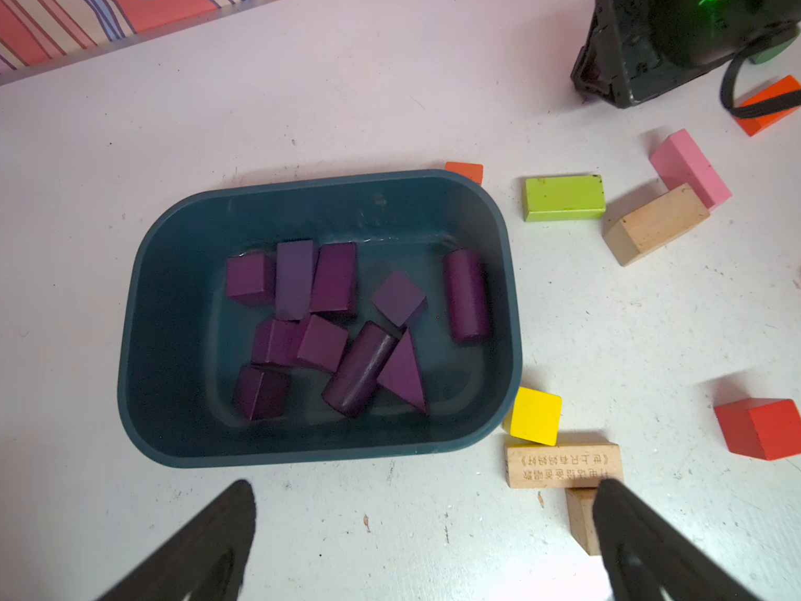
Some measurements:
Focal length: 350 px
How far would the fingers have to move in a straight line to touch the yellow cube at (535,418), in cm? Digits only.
14.9

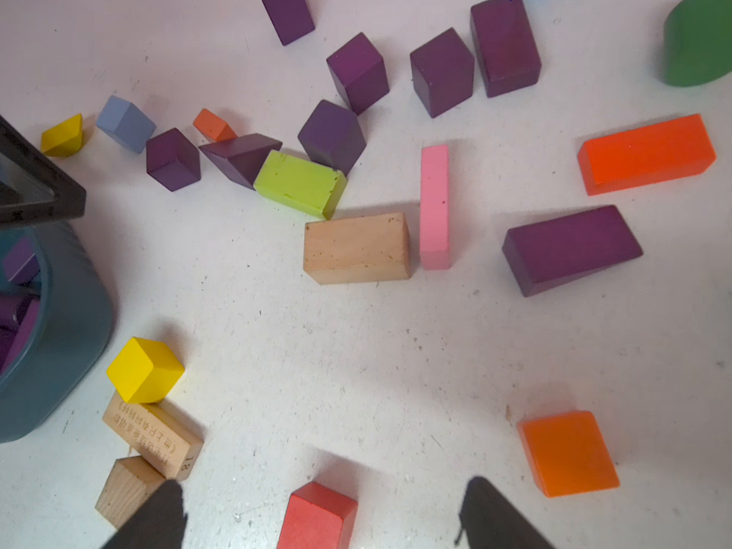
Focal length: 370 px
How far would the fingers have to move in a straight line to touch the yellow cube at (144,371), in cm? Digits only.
18.9

